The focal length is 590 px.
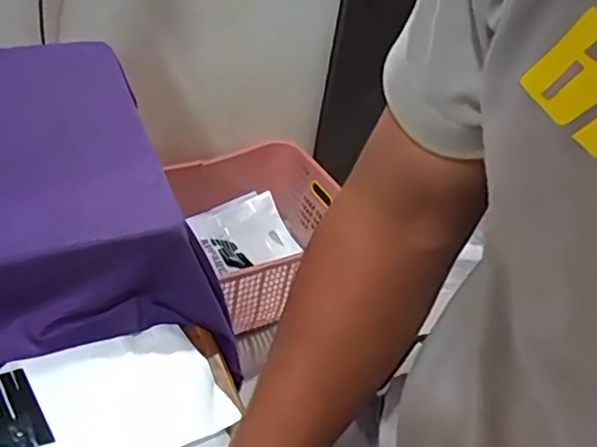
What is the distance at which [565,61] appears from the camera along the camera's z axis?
20.9cm

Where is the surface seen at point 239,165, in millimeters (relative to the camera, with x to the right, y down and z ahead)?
(-164, -159, 1621)

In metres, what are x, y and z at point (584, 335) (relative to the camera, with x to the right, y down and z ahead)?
(0.098, 0.039, 0.213)

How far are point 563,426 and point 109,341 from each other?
1.465 feet

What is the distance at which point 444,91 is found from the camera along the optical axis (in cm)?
30.7

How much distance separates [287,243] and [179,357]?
1.10 m

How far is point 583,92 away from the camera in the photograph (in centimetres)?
20.2

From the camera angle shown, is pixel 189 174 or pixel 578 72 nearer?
pixel 578 72

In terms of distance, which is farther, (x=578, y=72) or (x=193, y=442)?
(x=193, y=442)

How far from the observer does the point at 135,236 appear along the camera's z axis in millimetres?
570

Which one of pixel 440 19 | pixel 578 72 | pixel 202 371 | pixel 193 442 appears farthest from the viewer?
pixel 202 371

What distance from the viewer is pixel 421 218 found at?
1.201ft

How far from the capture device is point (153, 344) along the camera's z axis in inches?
23.30

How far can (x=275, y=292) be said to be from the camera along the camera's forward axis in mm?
1417

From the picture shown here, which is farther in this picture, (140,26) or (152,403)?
(140,26)

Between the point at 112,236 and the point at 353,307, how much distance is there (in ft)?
0.95

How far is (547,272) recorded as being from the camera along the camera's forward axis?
0.726 feet

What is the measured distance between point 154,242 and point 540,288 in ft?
1.40

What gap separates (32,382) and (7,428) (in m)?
0.04

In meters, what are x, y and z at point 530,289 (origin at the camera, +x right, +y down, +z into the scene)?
(0.087, 0.025, 0.232)

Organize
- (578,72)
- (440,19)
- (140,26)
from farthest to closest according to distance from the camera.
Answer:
1. (140,26)
2. (440,19)
3. (578,72)

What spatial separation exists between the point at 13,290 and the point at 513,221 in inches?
18.25

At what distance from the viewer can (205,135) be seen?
5.141ft
